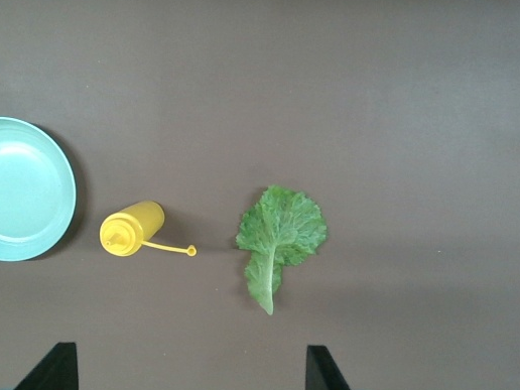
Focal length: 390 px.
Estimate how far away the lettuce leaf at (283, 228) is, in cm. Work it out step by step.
True size ≈ 14.0 cm
Opposite edges: (247, 278), (306, 197)
Apparent size = √((306 - 247)² + (278 - 197)²) = 100 px
Distance = focal length · true size / apparent size = 390 · 14.0 / 100 = 54.6 cm
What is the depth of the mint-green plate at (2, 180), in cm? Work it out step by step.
True size ≈ 19.8 cm
Opposite edges: (4, 117), (4, 260)
Apparent size = 260 - 117 = 143 px
Distance = focal length · true size / apparent size = 390 · 19.8 / 143 = 54.0 cm
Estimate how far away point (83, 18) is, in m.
0.521
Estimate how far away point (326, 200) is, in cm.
54.9
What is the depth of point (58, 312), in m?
0.582
